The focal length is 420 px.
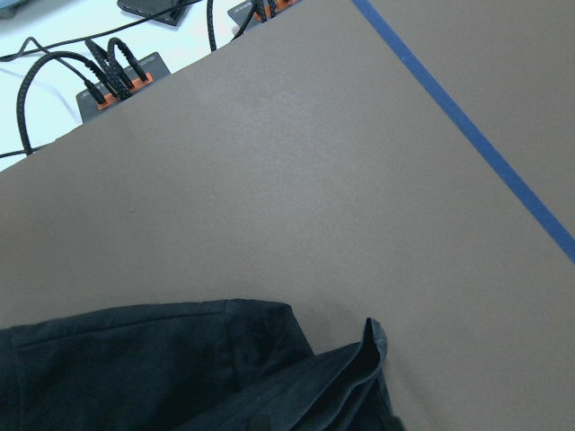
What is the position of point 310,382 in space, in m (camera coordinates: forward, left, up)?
(0.188, -0.010, -0.077)

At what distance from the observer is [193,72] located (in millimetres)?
304

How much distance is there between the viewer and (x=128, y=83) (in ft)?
1.230

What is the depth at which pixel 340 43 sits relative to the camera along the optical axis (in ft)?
0.992

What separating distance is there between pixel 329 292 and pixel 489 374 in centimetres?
9.6

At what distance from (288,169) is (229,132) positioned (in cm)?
5.0

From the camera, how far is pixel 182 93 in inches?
11.77

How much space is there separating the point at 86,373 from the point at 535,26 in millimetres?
371

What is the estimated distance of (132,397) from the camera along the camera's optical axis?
9.09 inches

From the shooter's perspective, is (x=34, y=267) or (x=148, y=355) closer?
(x=148, y=355)

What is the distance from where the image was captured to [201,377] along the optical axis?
230 mm

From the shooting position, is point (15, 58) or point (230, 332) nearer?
point (230, 332)

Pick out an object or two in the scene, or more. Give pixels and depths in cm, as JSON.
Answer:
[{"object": "T-shirt", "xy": [181, 368], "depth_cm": 23.3}]

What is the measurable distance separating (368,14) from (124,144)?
0.661ft

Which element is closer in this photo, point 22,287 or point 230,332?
point 230,332

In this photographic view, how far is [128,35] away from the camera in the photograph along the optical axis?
43.8cm

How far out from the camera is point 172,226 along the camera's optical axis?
26.8cm

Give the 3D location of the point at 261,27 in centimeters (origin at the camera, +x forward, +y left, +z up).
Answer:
(31.3, 2.0, 14.1)
